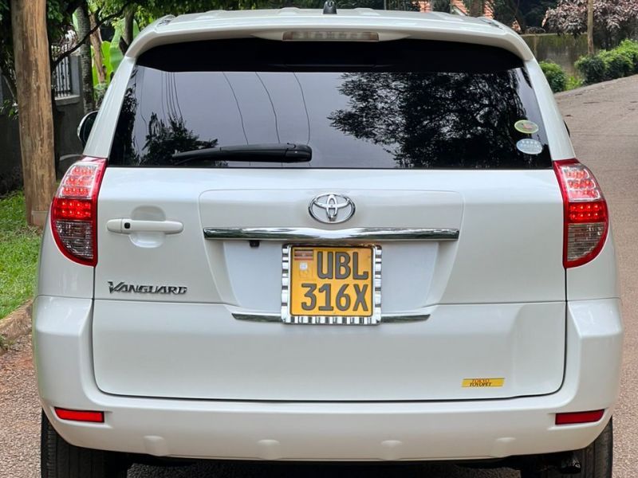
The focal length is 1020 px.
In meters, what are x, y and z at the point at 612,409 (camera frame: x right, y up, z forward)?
(0.93, -0.54, 3.24)

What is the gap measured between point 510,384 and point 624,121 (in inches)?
784

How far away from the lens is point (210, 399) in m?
2.99

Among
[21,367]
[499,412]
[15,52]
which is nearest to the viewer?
[499,412]

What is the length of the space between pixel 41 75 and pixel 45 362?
7.17 m

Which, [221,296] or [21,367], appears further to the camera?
[21,367]

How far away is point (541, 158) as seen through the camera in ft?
10.3

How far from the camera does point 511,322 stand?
9.91ft

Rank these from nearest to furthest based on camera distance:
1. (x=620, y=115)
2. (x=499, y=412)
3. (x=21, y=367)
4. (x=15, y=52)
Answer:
(x=499, y=412)
(x=21, y=367)
(x=15, y=52)
(x=620, y=115)

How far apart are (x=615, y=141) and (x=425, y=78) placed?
1580 centimetres

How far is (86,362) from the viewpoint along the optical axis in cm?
303

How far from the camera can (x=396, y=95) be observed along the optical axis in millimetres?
3199

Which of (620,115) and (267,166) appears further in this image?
(620,115)

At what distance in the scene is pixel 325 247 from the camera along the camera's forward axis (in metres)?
2.98

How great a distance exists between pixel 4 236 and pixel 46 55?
1.78 meters

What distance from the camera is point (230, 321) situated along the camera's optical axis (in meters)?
2.98

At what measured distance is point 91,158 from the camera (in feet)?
10.4

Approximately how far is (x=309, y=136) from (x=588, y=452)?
1450mm

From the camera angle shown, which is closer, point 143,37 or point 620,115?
point 143,37

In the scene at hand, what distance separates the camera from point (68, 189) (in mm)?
3121

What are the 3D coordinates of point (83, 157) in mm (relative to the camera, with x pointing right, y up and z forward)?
(-747, 259, 3232)

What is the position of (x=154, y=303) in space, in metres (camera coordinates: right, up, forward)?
(-0.49, -0.19, 3.00)

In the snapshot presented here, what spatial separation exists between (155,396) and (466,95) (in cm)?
133
